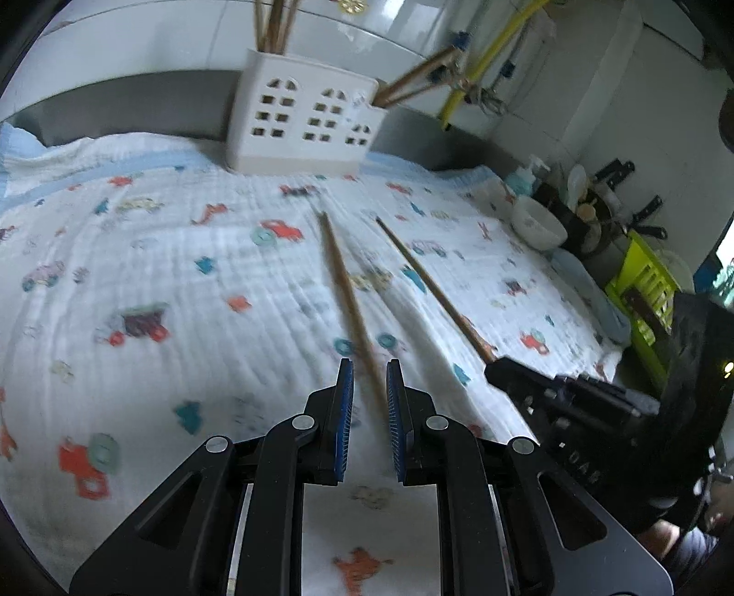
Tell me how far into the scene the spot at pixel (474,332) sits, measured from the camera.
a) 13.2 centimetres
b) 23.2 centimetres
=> b)
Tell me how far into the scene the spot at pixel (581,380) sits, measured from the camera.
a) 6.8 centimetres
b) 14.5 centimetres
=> b)
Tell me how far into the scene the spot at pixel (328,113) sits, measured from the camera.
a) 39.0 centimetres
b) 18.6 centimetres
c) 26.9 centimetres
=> c)
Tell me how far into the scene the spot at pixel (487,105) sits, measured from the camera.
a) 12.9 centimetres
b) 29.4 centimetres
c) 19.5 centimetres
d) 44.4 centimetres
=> d)
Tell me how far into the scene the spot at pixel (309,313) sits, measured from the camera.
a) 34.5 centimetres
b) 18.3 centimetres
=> b)
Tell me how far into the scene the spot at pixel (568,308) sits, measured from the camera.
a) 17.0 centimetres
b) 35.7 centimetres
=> b)
